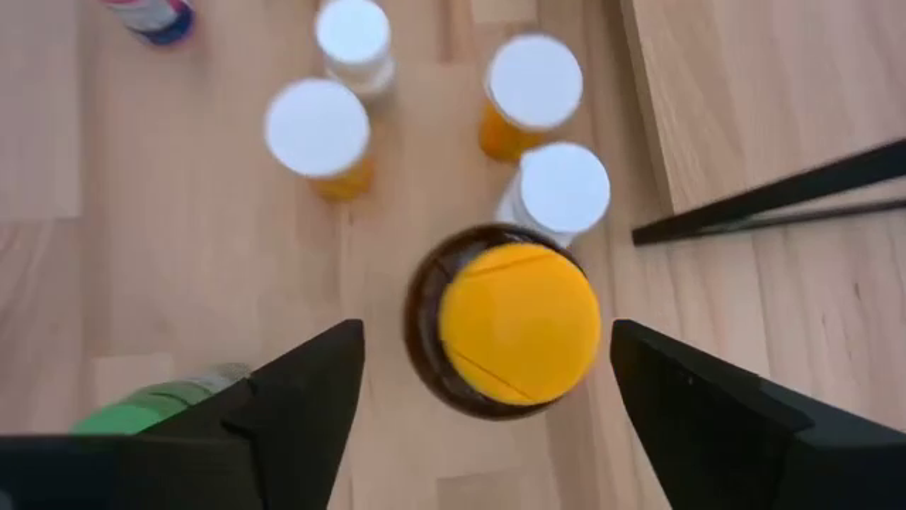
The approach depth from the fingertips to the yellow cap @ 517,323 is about 2.2 centimeters.
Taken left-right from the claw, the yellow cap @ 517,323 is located 0.9 centimeters right.
